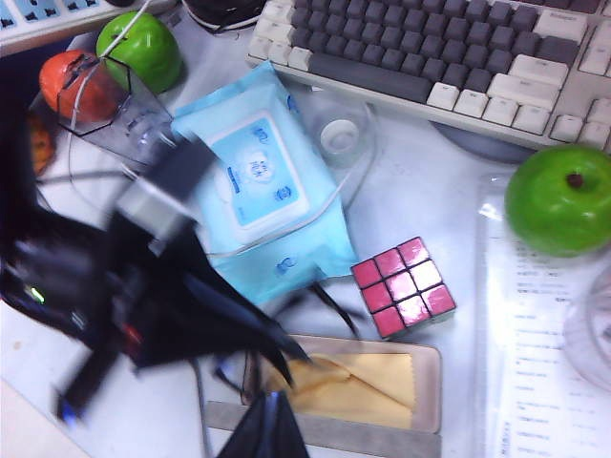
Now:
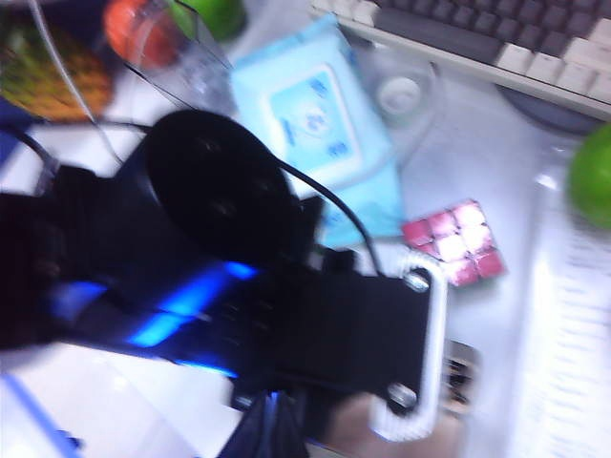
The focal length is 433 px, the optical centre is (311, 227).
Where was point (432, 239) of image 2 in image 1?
[382, 278]
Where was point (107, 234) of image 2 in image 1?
moved
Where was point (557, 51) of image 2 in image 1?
[481, 86]
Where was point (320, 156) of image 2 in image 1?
[266, 201]
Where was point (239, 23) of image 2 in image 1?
[178, 74]
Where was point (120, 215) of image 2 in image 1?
moved
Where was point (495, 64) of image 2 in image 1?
[426, 102]
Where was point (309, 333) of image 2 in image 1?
moved
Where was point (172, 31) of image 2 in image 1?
[108, 86]
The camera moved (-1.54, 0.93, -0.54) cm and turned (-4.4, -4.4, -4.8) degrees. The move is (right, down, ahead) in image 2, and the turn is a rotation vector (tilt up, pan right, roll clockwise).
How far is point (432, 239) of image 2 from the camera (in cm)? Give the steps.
In image 1: (382, 278)
Lens distortion: small
Corrected for the turn = (382, 278) rotated by (4.4, 4.4, 4.8) degrees = (413, 252)
Shift in x = 413 − 432 = -19 px
Pixels from centre = 413 − 311 = 102 px
Depth = (focal length × move right − pixels from centre × move ahead) ÷ shift = (433 × (-1.54) − 102 × (-0.54)) ÷ (-19) = (-666.82 − (-55.08)) ÷ (-19) = -611.74 ÷ (-19) = 32.2 cm
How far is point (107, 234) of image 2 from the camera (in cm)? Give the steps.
In image 1: it moved, so can't triangulate
Estimated depth ≈ 12.4 cm
